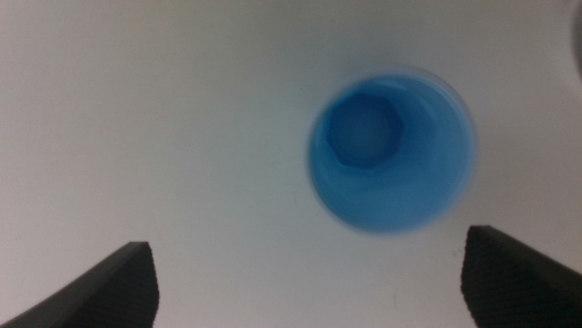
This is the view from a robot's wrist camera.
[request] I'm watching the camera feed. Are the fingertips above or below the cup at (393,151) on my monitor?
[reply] below
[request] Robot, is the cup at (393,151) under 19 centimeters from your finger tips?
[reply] yep
